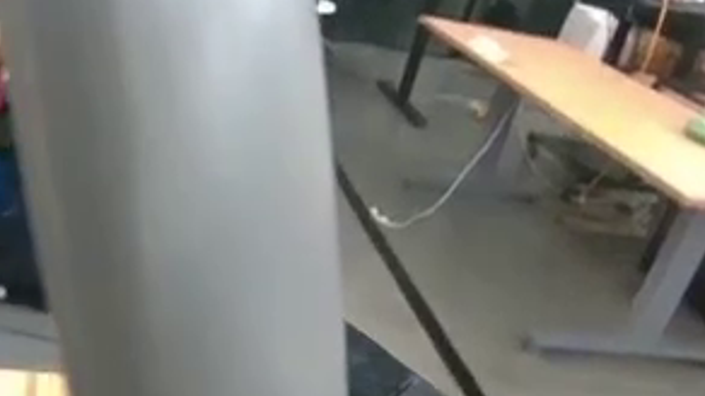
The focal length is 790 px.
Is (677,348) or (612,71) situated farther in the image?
(612,71)

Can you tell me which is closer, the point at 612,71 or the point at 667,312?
the point at 667,312

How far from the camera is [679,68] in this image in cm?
374.1

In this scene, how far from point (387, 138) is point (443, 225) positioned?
94.9 centimetres

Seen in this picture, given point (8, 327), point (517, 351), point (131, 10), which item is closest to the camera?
point (131, 10)

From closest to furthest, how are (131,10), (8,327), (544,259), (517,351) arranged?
(131,10) → (8,327) → (517,351) → (544,259)

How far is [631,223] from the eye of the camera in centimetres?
380.4

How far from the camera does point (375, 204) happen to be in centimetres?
337.4

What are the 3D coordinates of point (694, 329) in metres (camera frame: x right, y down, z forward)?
(1.156, 0.454, 3.003)

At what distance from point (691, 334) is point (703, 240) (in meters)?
0.466

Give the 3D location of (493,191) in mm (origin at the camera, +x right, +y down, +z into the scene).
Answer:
(631, -32, 3851)

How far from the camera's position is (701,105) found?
321.9cm

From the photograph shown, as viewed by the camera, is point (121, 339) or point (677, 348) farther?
point (677, 348)

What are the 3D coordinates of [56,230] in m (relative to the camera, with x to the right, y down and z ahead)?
(-0.021, 0.002, 0.054)

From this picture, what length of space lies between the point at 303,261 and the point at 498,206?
3.709 metres

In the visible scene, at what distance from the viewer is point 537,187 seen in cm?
401.1

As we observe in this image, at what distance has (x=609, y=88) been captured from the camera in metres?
3.138

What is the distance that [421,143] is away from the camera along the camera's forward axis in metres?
4.225

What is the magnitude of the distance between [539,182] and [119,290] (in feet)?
13.345

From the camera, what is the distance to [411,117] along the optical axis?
4630 mm

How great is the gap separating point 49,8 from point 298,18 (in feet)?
0.060

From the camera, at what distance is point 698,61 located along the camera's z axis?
372.4cm

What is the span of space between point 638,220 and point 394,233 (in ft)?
4.203
